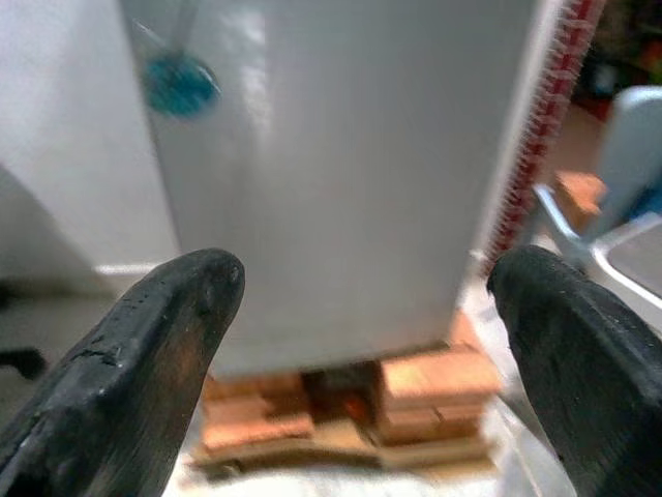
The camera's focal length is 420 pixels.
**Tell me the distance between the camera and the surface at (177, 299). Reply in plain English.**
71 millimeters.

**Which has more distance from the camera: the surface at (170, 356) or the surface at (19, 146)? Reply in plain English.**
It's the surface at (19, 146).

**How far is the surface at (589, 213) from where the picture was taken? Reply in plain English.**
Maybe 893 millimeters.

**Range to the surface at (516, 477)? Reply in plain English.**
The camera is 784 millimeters from the surface at (516, 477).

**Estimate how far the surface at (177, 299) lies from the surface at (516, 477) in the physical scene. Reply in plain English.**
Close to 916 millimeters.

